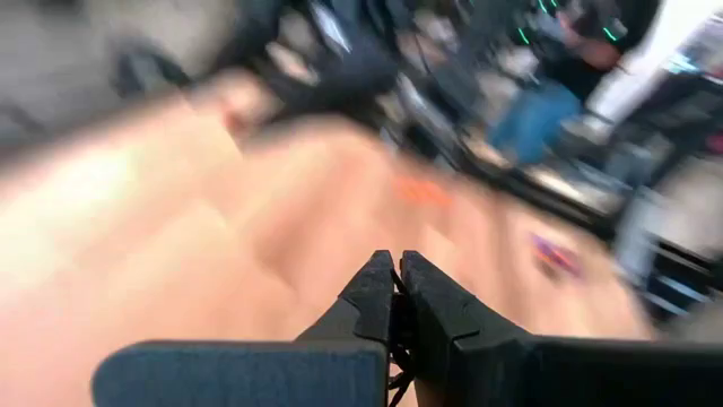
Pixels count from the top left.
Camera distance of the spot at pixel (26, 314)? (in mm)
Approximately 244mm
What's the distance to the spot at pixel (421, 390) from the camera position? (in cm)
Approximately 8.0cm
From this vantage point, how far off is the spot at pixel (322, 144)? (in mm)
Approximately 571mm
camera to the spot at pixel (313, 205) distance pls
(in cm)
Approximately 44.2cm
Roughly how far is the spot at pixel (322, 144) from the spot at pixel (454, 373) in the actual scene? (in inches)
Approximately 20.9in
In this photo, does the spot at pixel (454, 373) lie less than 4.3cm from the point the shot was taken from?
No
